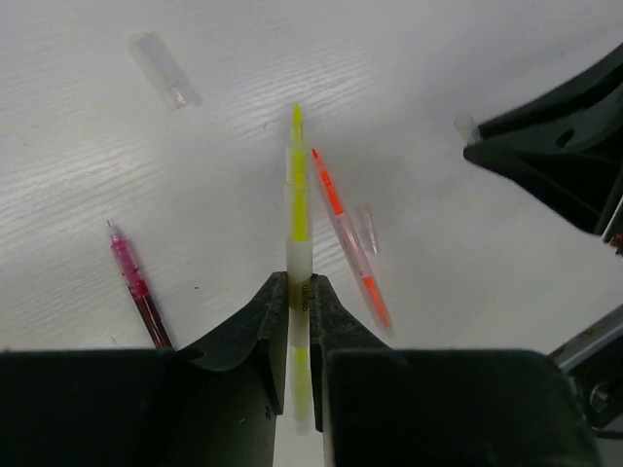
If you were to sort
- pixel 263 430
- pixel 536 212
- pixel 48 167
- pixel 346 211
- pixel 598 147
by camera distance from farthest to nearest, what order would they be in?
pixel 536 212 → pixel 346 211 → pixel 48 167 → pixel 598 147 → pixel 263 430

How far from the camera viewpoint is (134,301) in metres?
0.22

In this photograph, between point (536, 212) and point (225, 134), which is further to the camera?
point (536, 212)

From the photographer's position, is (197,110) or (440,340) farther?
(440,340)

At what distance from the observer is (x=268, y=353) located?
2.95 inches

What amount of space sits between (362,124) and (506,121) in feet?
0.30

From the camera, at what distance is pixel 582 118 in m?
0.14

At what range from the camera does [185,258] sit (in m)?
0.23

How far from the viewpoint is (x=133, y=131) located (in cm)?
21.2

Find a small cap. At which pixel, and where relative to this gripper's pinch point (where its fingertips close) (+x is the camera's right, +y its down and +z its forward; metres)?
[366,227], offset (0.042, -0.024, 0.115)

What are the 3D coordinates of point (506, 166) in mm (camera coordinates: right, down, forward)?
(100, -37, 196)

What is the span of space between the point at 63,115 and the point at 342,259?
182mm

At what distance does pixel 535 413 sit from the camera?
0.03 m

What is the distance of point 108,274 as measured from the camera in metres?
0.22

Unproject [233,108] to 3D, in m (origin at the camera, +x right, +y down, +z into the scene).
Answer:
(-0.049, -0.078, 0.227)

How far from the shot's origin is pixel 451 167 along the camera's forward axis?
0.917ft

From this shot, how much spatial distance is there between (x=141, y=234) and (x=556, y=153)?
0.21m

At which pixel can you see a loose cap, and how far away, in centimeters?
(165, 70), 21.3 centimeters

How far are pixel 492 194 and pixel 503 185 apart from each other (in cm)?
1.3
